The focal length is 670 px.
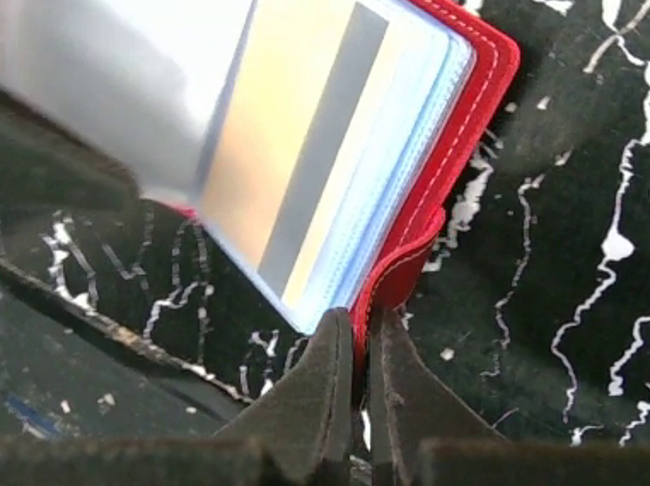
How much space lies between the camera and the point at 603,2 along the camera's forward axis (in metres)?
0.146

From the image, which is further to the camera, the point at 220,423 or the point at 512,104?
the point at 220,423

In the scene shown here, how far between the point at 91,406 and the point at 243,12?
0.205 meters

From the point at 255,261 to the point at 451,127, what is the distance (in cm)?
7.6

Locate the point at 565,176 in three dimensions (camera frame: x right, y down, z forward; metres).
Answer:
(0.060, -0.016, 0.162)

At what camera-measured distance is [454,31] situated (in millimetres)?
161

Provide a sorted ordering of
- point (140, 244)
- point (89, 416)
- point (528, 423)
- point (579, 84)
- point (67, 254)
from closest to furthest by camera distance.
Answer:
1. point (579, 84)
2. point (528, 423)
3. point (140, 244)
4. point (67, 254)
5. point (89, 416)

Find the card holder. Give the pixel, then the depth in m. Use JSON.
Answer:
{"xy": [481, 77], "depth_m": 0.160}

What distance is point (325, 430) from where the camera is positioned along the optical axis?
0.082 m

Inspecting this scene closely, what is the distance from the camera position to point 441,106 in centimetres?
15.9

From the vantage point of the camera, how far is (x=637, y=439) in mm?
169

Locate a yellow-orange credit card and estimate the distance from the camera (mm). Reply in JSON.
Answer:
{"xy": [302, 137], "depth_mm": 185}

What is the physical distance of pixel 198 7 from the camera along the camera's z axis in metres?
0.201

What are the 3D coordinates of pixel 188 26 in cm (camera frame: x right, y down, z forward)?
(-4.1, -6.6, 20.5)

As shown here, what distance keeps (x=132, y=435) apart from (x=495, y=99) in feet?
0.745

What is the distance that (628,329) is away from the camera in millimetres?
163

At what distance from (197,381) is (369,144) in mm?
143

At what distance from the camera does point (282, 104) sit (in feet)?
0.620

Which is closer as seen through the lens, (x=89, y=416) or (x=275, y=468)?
(x=275, y=468)
